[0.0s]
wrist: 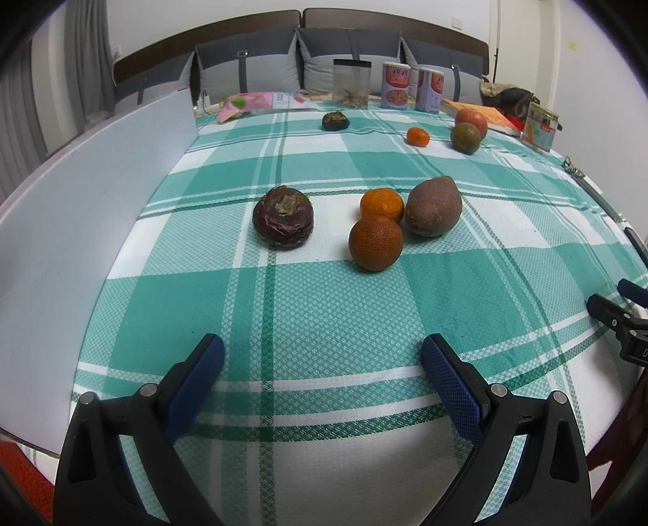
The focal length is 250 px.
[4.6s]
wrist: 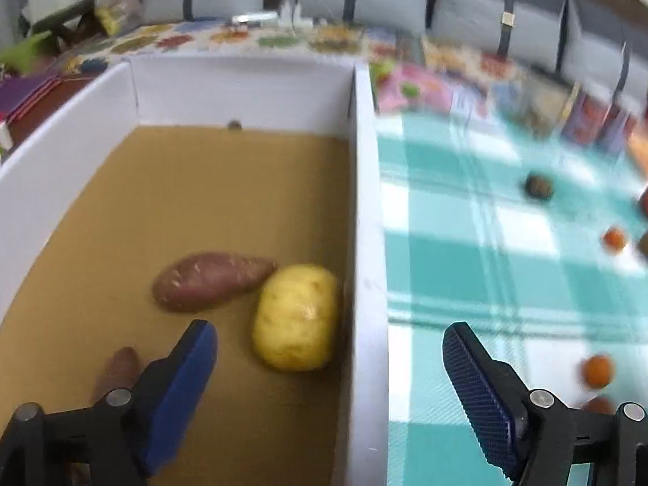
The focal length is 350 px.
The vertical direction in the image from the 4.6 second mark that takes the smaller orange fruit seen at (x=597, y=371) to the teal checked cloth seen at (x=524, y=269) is up.
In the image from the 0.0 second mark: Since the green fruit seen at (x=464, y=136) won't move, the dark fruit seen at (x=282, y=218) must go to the right in the image to meet it.
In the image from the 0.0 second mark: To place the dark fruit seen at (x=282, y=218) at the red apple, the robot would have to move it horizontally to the right in the image.
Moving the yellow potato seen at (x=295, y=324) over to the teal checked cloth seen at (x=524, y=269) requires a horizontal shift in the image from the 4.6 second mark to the right.
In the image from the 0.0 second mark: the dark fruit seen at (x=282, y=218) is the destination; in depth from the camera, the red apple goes closer
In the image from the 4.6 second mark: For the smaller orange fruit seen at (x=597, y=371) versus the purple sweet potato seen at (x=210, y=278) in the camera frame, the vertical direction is down.
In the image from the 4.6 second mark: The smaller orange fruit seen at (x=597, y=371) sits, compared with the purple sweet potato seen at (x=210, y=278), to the right in the photo.
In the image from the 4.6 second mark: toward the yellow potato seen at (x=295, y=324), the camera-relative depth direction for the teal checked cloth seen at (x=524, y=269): closer
